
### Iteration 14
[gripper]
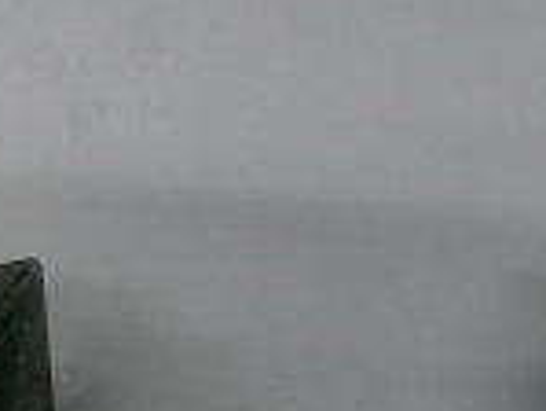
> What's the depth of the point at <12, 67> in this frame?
13.5cm
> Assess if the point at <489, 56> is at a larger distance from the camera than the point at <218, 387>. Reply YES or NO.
YES
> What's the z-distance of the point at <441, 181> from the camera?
12.5cm

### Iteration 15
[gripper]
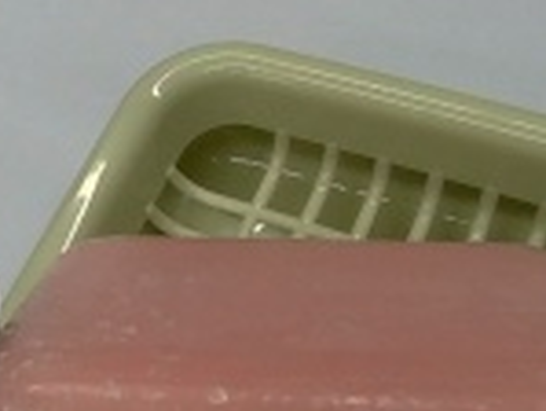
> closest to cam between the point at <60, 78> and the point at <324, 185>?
the point at <324, 185>
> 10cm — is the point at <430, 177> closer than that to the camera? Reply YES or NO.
NO
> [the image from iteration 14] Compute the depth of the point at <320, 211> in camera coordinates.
12.1cm
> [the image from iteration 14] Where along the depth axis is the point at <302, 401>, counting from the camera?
10.5cm

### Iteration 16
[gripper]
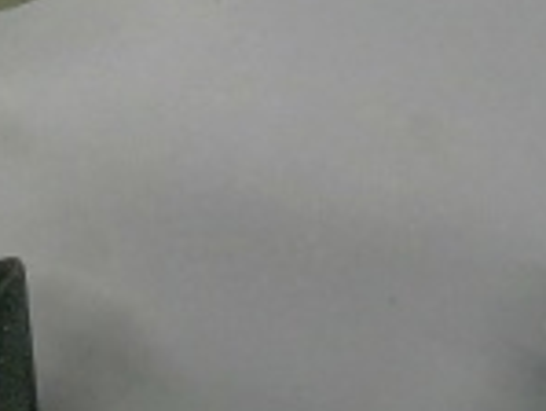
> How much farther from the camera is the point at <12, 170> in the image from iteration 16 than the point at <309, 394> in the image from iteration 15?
5.4cm
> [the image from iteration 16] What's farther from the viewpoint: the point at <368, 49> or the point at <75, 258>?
the point at <368, 49>
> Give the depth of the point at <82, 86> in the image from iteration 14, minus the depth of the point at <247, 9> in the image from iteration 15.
-6.5cm
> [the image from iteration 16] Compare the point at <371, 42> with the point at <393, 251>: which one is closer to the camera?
the point at <393, 251>
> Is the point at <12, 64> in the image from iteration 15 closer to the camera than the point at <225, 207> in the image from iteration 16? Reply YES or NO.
NO
